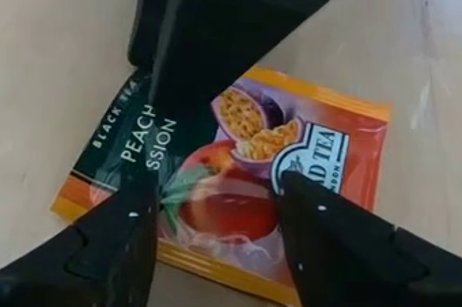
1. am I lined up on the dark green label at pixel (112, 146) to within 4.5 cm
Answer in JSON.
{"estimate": true}
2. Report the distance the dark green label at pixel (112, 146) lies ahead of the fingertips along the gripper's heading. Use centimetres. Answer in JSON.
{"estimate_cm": 0.6}
